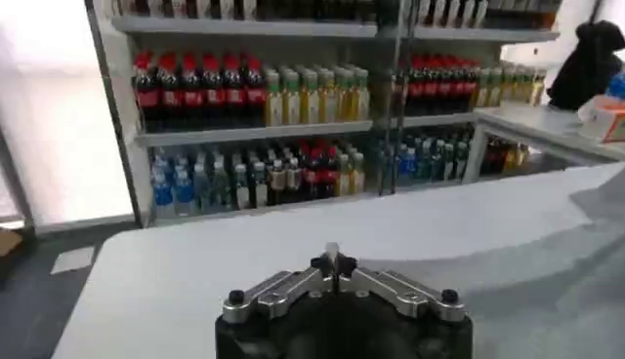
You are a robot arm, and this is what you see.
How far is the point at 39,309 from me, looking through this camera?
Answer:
50.7 inches.
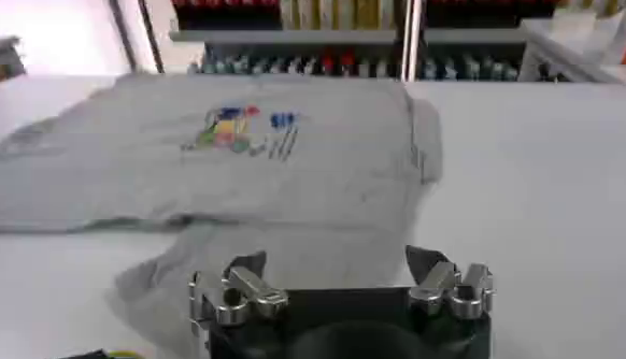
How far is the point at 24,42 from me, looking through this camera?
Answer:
90.9 inches.
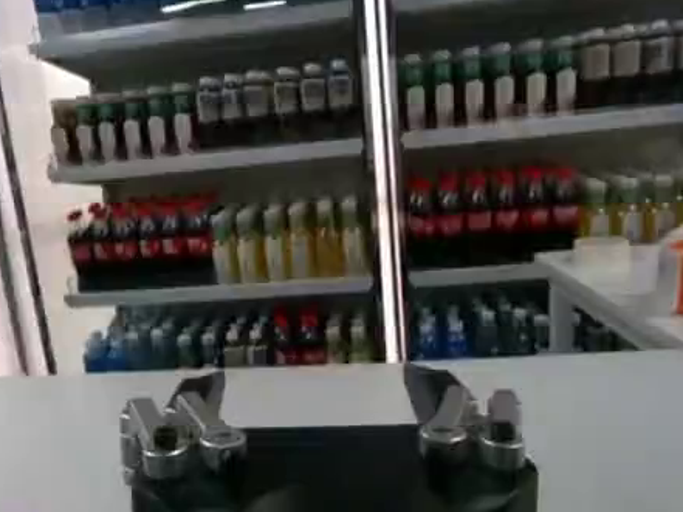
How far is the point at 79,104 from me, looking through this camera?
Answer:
55.4 inches.
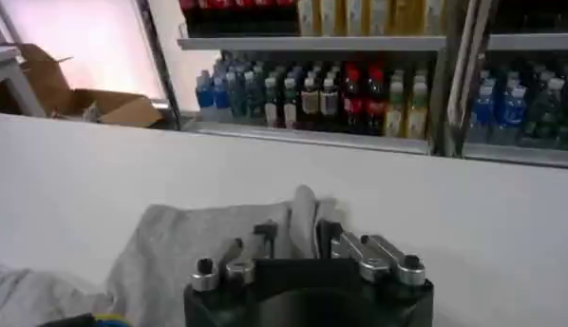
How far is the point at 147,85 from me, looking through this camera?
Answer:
86.6 inches.
